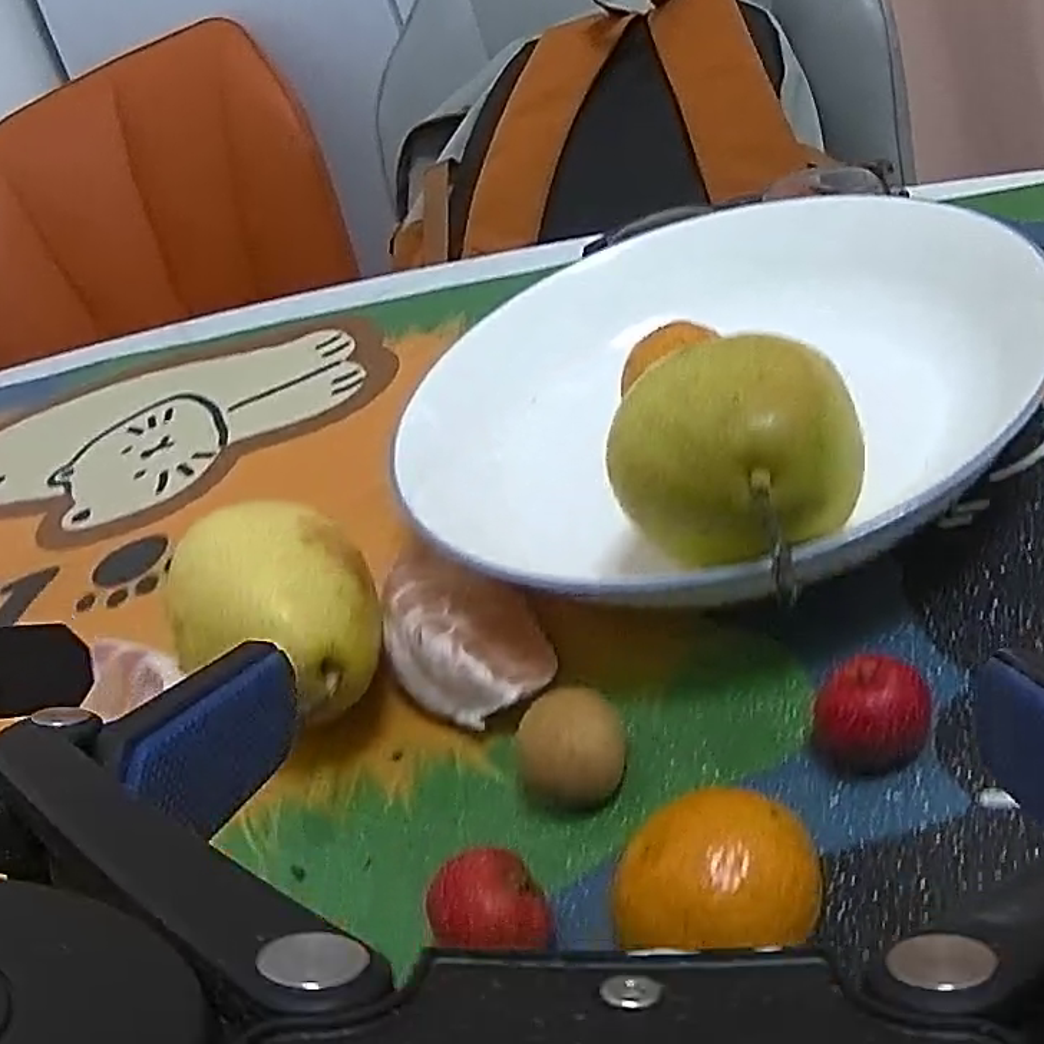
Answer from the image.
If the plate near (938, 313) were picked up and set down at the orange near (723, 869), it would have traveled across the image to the left.
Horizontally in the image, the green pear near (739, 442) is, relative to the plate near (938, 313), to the left.
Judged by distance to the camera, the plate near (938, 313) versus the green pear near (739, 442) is farther.
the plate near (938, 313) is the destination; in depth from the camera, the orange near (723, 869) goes farther
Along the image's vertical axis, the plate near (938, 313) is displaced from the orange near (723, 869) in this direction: up.
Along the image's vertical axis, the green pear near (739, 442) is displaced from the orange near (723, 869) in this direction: up.
